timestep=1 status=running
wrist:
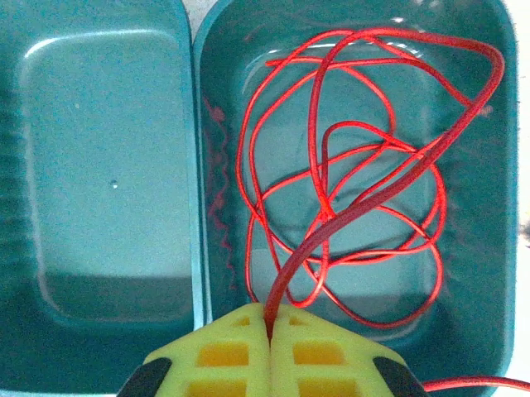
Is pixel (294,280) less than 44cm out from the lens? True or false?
true
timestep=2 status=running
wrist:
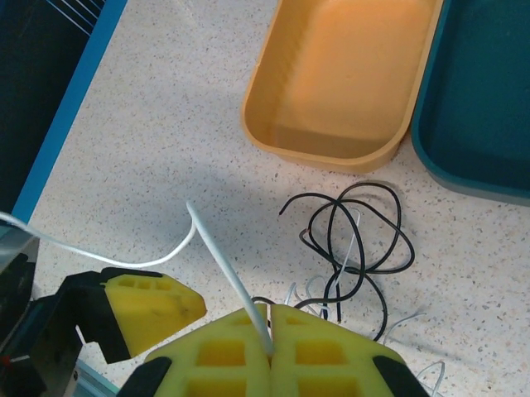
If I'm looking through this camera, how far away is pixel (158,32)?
It's about 52cm away.
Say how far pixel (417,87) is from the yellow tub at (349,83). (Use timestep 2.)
Estimated: 11cm.
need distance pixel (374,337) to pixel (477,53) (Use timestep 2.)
About 29cm.
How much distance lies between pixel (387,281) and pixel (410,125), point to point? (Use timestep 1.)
That's roughly 11cm.
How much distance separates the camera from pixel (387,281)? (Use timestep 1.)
Looks like 23cm.
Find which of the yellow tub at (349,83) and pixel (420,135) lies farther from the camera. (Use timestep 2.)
I'd go with the yellow tub at (349,83).
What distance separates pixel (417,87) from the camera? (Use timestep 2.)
Looks like 27cm.
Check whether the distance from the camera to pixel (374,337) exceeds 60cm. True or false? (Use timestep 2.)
false
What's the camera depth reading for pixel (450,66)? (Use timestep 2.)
Close to 32cm.
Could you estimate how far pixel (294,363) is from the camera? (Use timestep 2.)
I'd say 6cm.
